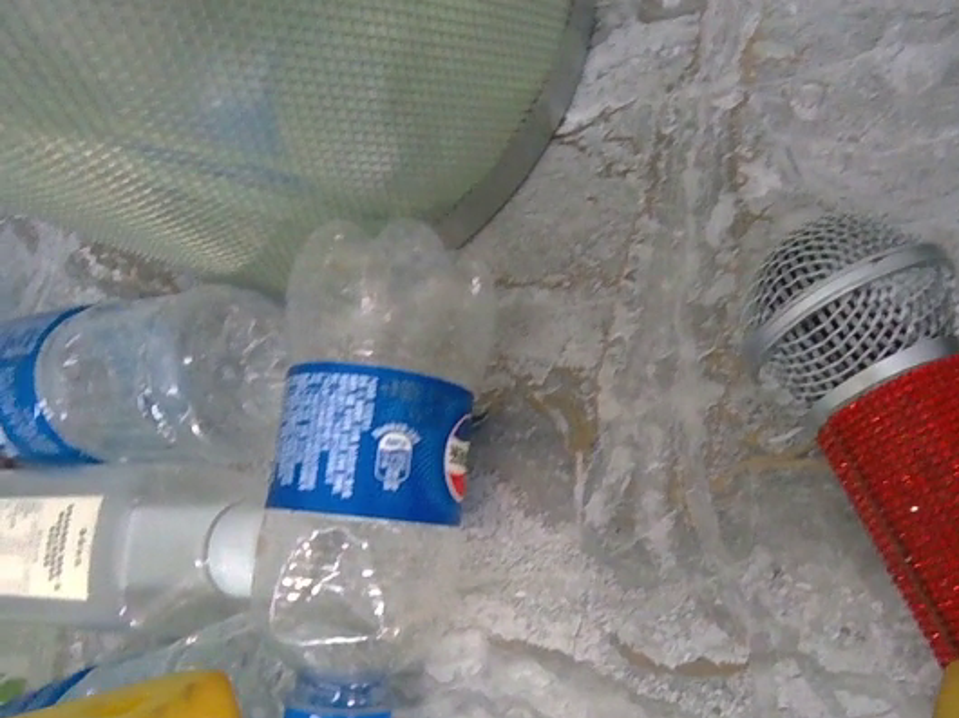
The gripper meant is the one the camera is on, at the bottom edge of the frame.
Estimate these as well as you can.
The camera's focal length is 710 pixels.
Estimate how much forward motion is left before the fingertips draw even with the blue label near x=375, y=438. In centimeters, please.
10.1 cm
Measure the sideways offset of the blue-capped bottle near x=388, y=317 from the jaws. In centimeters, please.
Left by 5.3 cm
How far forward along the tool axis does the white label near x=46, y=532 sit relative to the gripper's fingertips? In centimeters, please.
12.7 cm
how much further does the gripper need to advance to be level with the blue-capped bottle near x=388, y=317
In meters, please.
0.118 m
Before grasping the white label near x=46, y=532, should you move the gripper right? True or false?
False
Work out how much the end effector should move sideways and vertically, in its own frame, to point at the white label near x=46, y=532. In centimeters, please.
Left by 17.8 cm; down by 5.6 cm
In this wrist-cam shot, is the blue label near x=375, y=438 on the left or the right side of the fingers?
Left
